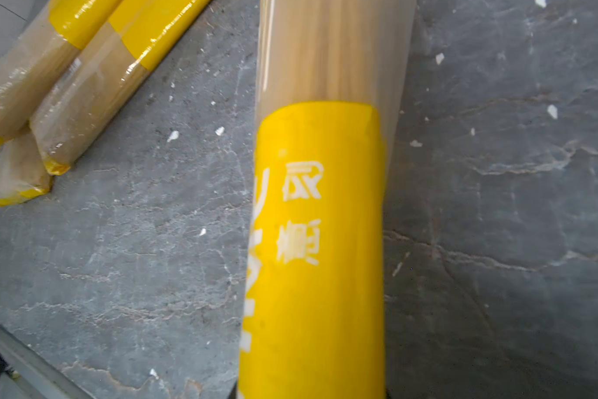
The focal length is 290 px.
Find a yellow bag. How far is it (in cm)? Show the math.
Location: (8, 90)
Opposite edges: (45, 7), (86, 44)
Span in pixels = sqrt((86 - 45)^2 + (44 - 7)^2) = 55 px
Physical span: about 5.3 cm
Distance from the camera = focal length * physical span / span in pixels = 290 * 5.3 / 55 = 27.9 cm
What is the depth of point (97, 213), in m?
0.268
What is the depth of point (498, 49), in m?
0.149
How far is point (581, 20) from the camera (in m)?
0.136
